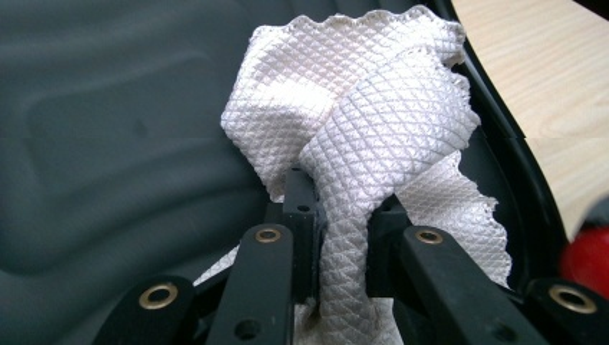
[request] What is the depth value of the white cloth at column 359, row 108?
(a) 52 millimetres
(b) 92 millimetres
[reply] b
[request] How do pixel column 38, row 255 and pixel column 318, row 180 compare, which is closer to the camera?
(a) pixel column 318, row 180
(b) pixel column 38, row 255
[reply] a
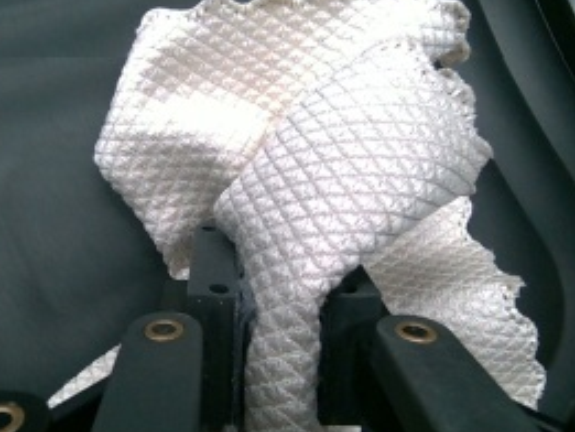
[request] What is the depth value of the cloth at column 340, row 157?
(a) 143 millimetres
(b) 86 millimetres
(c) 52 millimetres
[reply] b
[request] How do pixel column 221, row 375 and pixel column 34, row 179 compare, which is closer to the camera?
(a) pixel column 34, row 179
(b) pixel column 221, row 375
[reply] b
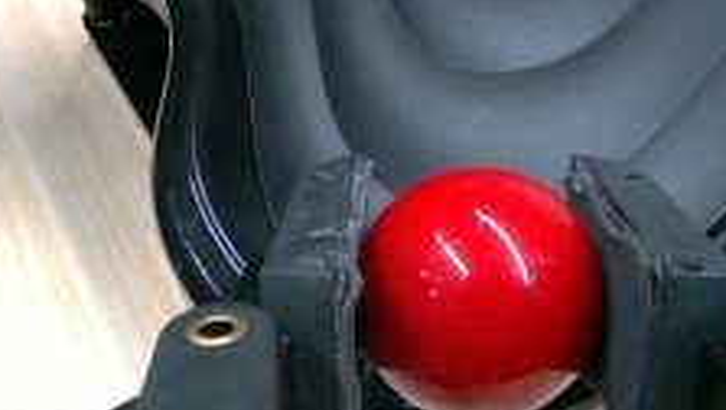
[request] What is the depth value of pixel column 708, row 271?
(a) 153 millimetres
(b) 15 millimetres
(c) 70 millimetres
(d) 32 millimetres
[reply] c
